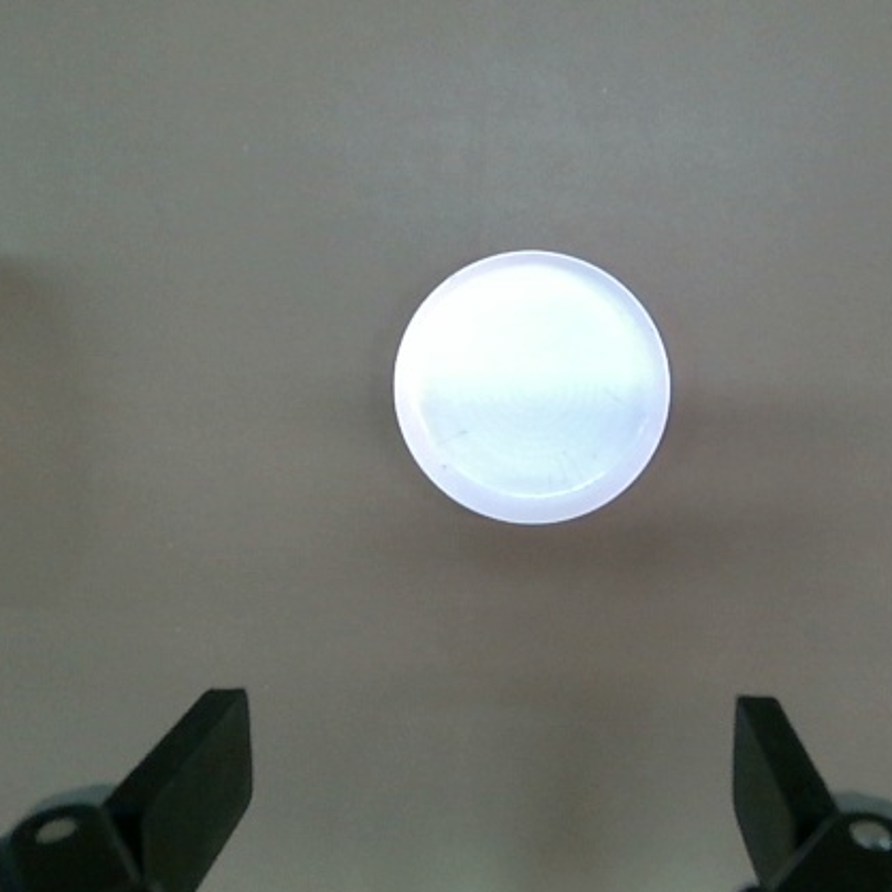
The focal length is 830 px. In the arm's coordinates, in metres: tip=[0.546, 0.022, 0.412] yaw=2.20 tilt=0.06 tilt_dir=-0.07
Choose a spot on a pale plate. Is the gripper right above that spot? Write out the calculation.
Pale plate: pixel (532, 389)
Spot straight below the gripper: (553, 408)
Error right in the picture ≈ -0.014 m
Error up in the picture ≈ 0.013 m
Picture right, in the arm's axes = (cos(yaw), sin(yaw)) = (cos(2.20), sin(2.20)) = (-0.589, 0.808)
Picture up, in the arm's axes = (-sin(yaw), cos(yaw)) = (-0.808, -0.589)
Move = error right × picture right + error up × picture up = -0.014 × (-0.589, 0.808) + 0.013 × (-0.808, -0.589) = (-0.002, -0.019) m
New position = tip + move = (0.546, 0.022) + (-0.002, -0.019) = (0.544, 0.003) m
Distance to move = √((-0.002)² + (-0.019)²) = 0.019 m
Lined up (within 0.02 m)? 0.019 < 0.02, so yes
